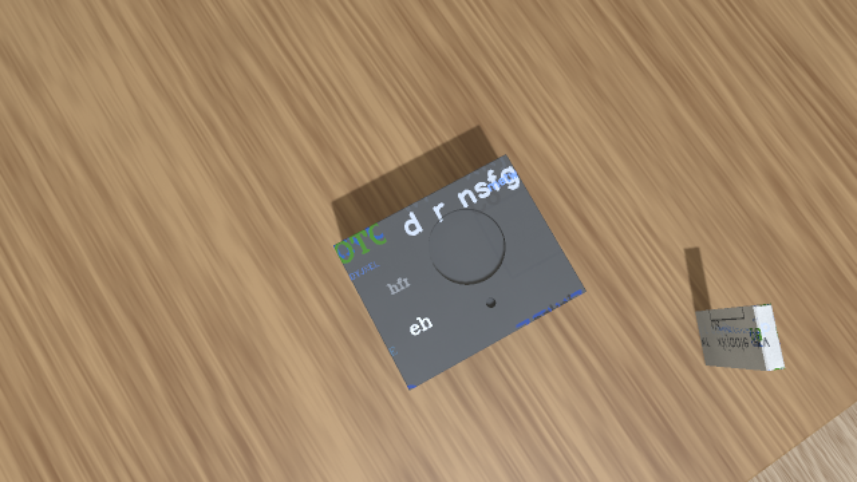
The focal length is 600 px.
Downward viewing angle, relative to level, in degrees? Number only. 81
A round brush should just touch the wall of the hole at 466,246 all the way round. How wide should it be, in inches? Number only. 1.6
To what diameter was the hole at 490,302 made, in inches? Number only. 0.2
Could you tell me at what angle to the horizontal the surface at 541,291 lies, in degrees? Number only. 0
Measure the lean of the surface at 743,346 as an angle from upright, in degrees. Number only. 0
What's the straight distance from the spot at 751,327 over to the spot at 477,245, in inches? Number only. 5.9
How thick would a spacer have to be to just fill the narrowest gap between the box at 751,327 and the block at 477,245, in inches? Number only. 3.3
